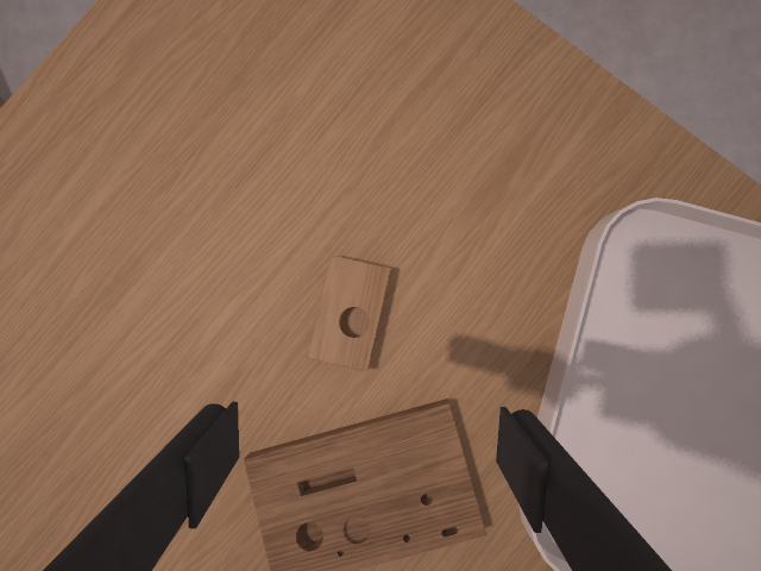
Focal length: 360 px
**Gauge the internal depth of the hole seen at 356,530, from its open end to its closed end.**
Approximately 0.3 centimeters

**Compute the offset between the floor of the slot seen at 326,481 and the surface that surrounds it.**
Approximately 0.9 centimeters

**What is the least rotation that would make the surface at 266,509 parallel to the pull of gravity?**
Approximately 90 degrees

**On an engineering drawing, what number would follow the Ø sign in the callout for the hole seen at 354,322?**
Approximately 2.3 centimeters

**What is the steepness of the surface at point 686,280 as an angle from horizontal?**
Approximately 0 degrees

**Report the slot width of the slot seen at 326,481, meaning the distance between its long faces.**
Approximately 1.0 centimeters

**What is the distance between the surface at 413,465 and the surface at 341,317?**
Approximately 11.8 centimeters

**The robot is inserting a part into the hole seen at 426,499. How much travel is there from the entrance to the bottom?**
Approximately 0.8 centimeters

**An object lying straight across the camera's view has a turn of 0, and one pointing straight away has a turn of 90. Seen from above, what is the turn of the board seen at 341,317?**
Approximately 77 degrees

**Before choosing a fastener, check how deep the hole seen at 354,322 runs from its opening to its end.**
Approximately 1.0 centimeters

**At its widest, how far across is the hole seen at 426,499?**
Approximately 0.8 centimeters

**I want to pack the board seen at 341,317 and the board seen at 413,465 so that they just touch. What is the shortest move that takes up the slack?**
Approximately 3.7 centimeters

